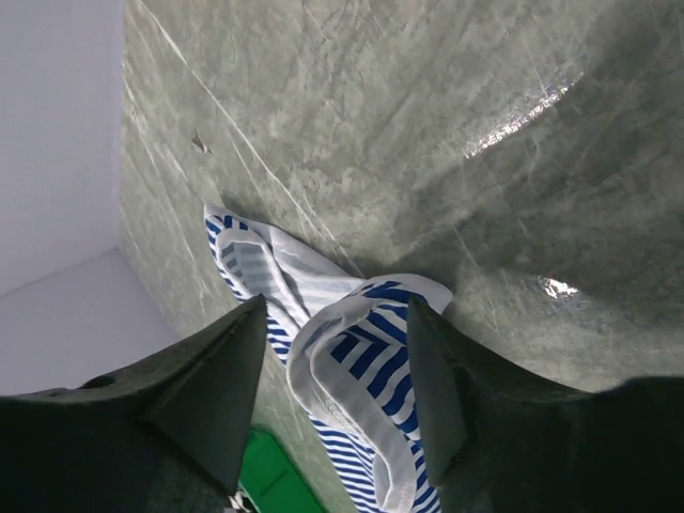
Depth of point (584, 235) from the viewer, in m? Estimated at 0.115 metres.
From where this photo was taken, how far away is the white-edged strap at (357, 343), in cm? Somewhere near 16.0 centimetres.
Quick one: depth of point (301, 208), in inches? Maybe 8.4 inches.
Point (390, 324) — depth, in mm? The depth is 159 millimetres.
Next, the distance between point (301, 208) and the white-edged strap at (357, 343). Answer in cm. ~8.3 centimetres
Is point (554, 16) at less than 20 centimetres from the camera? Yep
